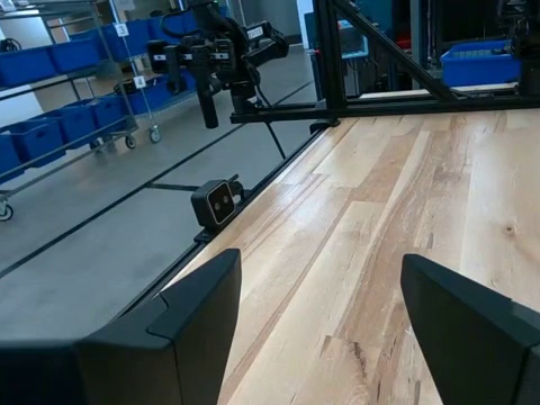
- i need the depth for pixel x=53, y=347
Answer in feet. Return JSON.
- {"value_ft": 0.1}
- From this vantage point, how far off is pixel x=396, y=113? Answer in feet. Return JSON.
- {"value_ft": 2.3}
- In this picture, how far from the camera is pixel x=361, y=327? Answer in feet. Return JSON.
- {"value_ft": 0.9}
